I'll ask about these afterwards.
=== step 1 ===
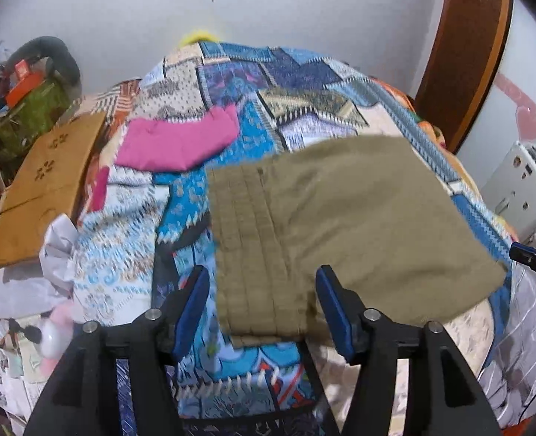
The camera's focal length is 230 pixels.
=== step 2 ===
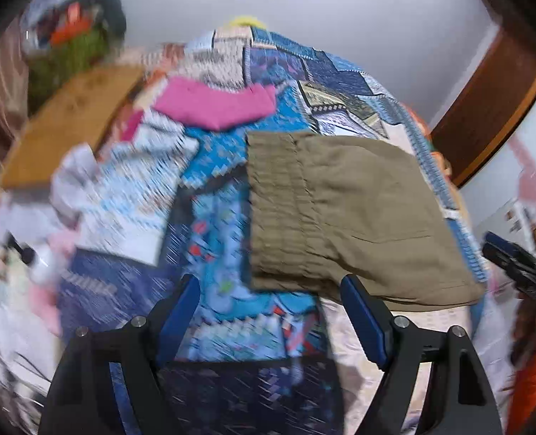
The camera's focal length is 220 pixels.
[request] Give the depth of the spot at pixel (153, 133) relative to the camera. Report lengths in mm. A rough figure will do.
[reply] 311
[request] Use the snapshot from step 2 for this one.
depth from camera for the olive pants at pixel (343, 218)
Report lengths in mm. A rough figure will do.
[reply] 174
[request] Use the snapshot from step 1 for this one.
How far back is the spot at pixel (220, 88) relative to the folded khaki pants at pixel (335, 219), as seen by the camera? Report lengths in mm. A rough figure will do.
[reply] 379
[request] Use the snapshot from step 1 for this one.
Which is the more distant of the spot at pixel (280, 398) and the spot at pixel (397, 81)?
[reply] spot at pixel (397, 81)
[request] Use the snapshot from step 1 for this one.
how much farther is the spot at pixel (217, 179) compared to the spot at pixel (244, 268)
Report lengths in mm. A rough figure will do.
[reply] 57
